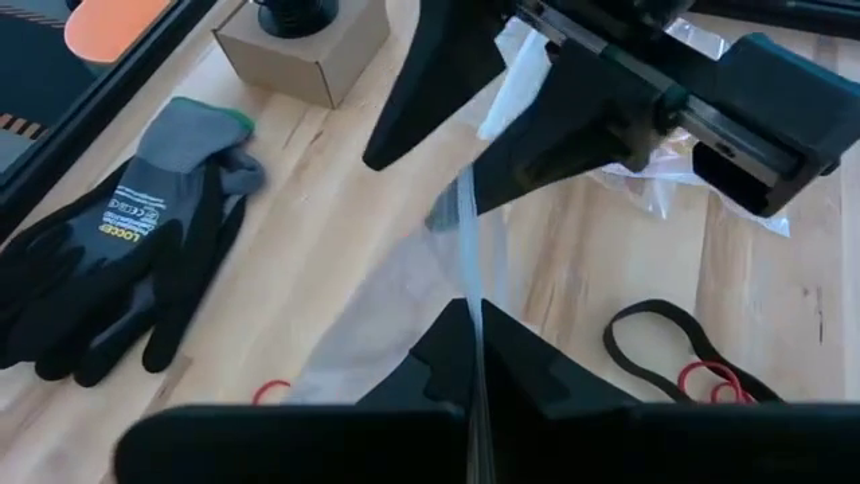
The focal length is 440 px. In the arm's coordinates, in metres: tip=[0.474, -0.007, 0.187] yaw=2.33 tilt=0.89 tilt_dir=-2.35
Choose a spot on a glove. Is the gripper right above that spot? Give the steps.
Glove: at (139, 241)
Going straight down, the gripper lands at: (463, 429)
Offset right in the picture ≈ -0.231 m
Offset up in the picture ≈ 0.124 m
Picture right, in the arm's axes = (cos(yaw), sin(yaw)) = (cos(2.33), sin(2.33)) = (-0.688, 0.725)
Picture up, in the arm's axes = (-sin(yaw), cos(yaw)) = (-0.725, -0.688)
Move = offset right * picture right + offset up * picture up = -0.231 * (-0.688, 0.725) + 0.124 * (-0.725, -0.688) = (0.069, -0.253) m
Target = tip + move = (0.474, -0.007) + (0.069, -0.253) = (0.543, -0.260) m
Length of the move = sqrt(0.069^2 + (-0.253)^2) = 0.262 m
Lined up (within 0.02 m)? 0.262 >= 0.02, so no
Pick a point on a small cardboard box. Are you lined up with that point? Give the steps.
Small cardboard box: at (309, 67)
Going straight down, the gripper lands at: (463, 429)
Offset right in the picture ≈ -0.113 m
Offset up in the picture ≈ 0.257 m
Picture right, in the arm's axes = (cos(yaw), sin(yaw)) = (cos(2.33), sin(2.33)) = (-0.688, 0.725)
Picture up, in the arm's axes = (-sin(yaw), cos(yaw)) = (-0.725, -0.688)
Move = offset right * picture right + offset up * picture up = -0.113 * (-0.688, 0.725) + 0.257 * (-0.725, -0.688) = (-0.109, -0.259) m
Target = tip + move = (0.474, -0.007) + (-0.109, -0.259) = (0.365, -0.266) m
Length of the move = sqrt((-0.109)^2 + (-0.259)^2) = 0.281 m
Lined up (within 0.02 m)? 0.281 >= 0.02, so no
